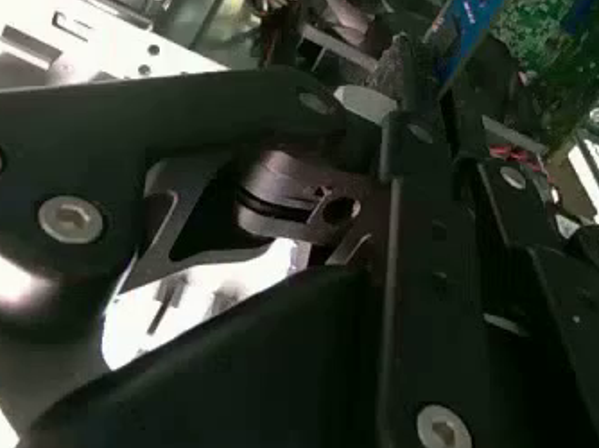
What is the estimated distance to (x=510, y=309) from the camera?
3.99 inches

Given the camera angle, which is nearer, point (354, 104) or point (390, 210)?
point (390, 210)

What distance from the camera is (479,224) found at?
0.12 metres

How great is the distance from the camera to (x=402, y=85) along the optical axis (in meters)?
0.14

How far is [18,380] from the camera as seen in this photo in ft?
0.24

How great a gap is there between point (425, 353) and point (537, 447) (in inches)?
0.71

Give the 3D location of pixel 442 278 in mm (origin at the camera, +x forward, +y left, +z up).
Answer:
(87, -18, -7)

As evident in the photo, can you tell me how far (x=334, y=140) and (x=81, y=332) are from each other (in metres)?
0.05

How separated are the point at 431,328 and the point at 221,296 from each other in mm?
401

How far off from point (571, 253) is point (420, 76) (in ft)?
0.17

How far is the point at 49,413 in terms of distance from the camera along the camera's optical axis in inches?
2.57

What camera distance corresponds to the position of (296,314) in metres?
0.08

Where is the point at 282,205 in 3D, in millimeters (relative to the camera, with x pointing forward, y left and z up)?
(116, 3, 3)

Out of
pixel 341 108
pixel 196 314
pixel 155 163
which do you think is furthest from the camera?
pixel 196 314

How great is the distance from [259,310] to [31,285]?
24mm

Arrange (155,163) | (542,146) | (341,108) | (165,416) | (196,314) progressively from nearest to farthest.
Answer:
(165,416)
(155,163)
(341,108)
(542,146)
(196,314)

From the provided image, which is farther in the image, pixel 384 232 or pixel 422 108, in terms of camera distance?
pixel 422 108

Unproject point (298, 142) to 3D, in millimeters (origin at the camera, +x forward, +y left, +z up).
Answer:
(109, 0, 13)

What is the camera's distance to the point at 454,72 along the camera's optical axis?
0.15 m

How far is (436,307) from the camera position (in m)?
0.08

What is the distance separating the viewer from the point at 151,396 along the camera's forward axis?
6.8 centimetres

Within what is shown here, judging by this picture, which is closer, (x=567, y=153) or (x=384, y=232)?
(x=384, y=232)
